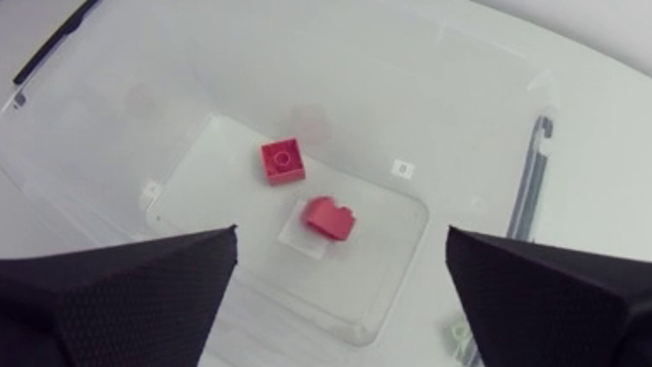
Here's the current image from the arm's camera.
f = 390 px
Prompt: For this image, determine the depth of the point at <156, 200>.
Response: The distance from the camera to the point at <156, 200> is 33.8 cm.

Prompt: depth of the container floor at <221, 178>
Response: The camera is separated from the container floor at <221, 178> by 34.7 cm.

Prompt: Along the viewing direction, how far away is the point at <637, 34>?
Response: Along the camera's viewing axis, the point at <637, 34> is 36.4 cm out.

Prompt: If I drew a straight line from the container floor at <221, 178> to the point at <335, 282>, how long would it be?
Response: The container floor at <221, 178> and the point at <335, 282> sit about 13.9 cm from each other.

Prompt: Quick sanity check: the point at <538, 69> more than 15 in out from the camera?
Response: No.

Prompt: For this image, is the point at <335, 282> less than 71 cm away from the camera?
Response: Yes.

